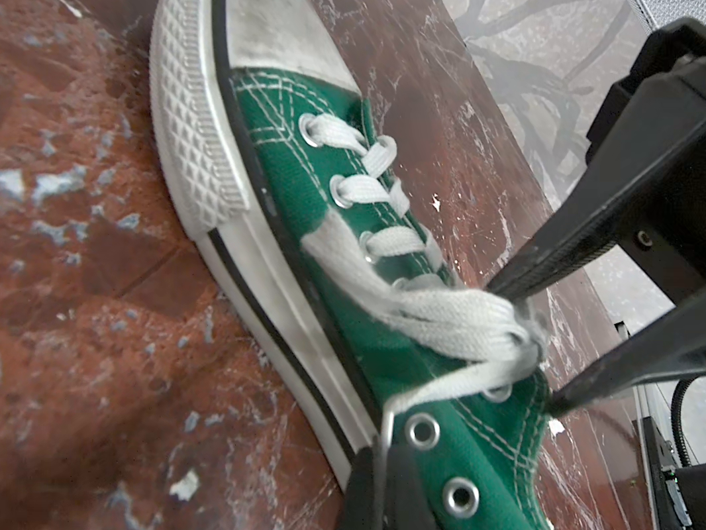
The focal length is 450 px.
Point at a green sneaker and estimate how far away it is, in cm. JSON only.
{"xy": [376, 336], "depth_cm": 11.5}
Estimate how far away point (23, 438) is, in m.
0.081
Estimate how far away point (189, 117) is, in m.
0.119
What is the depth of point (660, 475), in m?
0.426
